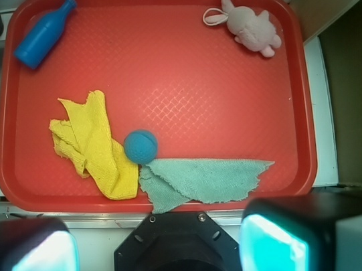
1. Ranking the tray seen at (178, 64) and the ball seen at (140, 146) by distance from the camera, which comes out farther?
The tray is farther.
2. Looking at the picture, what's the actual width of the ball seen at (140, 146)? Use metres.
Around 0.041 metres across.
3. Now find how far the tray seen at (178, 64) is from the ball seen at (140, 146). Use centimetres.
roughly 12.8 centimetres
